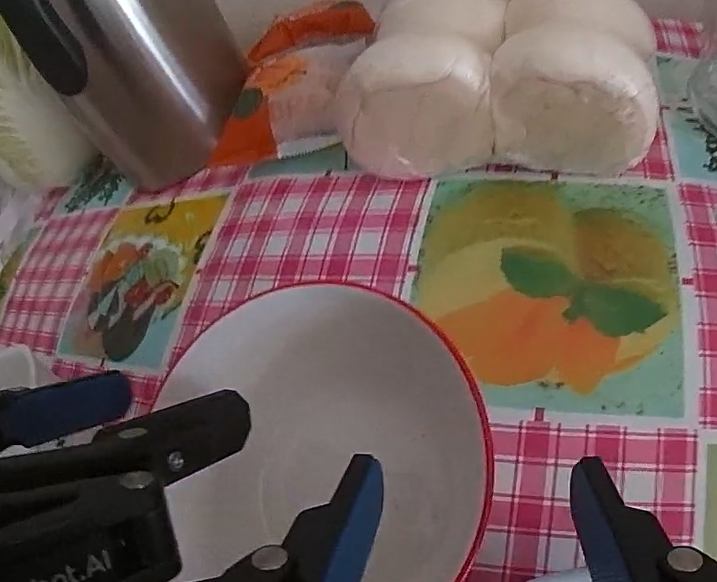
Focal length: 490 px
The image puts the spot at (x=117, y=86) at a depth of 10.3 inches.
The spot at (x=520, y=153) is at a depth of 8.2 inches.
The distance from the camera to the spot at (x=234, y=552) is 6.4 inches.
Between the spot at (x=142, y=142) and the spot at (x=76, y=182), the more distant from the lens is the spot at (x=76, y=182).
